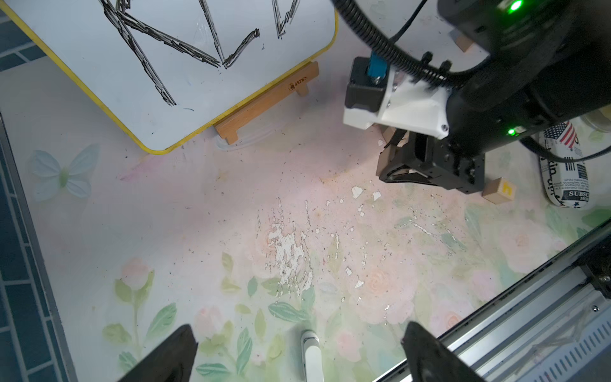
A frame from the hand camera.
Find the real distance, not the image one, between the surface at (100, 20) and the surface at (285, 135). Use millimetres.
244 mm

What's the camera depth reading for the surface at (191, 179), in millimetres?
353 mm

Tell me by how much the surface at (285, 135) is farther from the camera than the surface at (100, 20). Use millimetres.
174 mm

